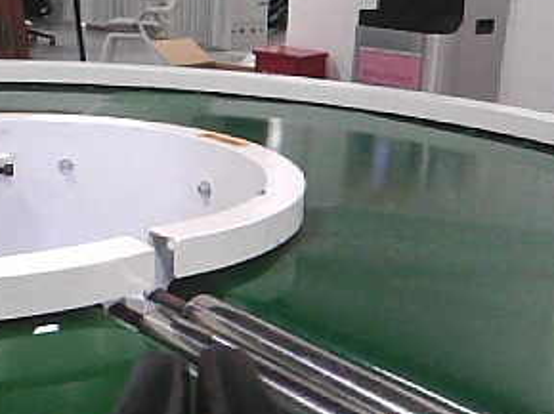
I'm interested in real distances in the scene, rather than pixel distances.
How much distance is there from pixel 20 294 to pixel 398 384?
0.26 m

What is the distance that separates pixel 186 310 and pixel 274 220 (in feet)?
0.49

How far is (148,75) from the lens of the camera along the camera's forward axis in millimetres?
1742

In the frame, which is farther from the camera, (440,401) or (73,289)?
(73,289)

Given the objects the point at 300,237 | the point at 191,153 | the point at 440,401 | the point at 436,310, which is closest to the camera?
the point at 440,401

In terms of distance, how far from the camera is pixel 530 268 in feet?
2.77

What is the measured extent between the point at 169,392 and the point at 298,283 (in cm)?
66.1

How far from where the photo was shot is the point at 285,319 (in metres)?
0.70

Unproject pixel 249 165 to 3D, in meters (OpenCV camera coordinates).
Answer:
(-0.029, -0.045, 1.005)

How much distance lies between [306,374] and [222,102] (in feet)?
3.47

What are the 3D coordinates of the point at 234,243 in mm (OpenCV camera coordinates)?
(-34, 29, 762)

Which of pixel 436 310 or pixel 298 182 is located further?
pixel 298 182

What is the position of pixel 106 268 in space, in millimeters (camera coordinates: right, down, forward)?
(-122, 44, 667)

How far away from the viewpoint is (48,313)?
0.66 meters

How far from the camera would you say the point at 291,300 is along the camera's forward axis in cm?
73.4

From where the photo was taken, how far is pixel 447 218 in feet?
3.23

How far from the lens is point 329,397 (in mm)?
578

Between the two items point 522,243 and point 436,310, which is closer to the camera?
point 436,310

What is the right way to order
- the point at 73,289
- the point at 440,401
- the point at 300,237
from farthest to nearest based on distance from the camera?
the point at 300,237, the point at 73,289, the point at 440,401

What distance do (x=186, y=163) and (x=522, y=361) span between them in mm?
551

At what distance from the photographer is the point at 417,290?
768mm

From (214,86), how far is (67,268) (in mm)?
1089

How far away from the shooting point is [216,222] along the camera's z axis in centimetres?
76.9
